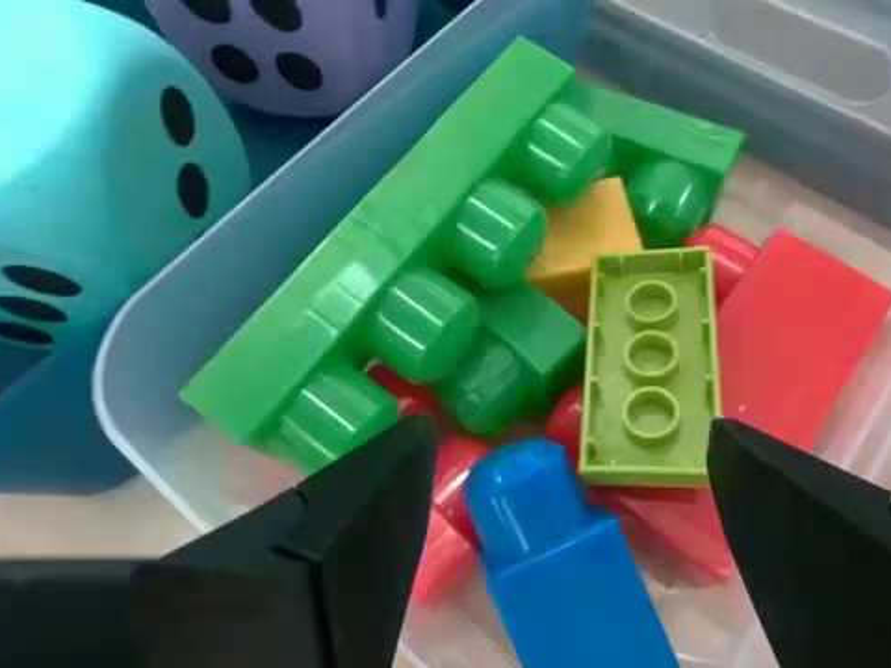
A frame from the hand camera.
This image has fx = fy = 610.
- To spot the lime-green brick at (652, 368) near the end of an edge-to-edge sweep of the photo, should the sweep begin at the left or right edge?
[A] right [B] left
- B
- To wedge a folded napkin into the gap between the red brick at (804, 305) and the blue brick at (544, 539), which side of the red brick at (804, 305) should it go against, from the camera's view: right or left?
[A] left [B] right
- A
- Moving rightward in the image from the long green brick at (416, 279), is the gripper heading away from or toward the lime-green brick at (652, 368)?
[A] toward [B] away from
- A
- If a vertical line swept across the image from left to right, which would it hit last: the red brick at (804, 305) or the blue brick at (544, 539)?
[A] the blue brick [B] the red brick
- B
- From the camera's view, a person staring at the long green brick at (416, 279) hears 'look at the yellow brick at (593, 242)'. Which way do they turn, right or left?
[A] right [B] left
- A
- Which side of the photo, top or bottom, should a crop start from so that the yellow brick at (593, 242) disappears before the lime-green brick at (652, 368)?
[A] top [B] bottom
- A
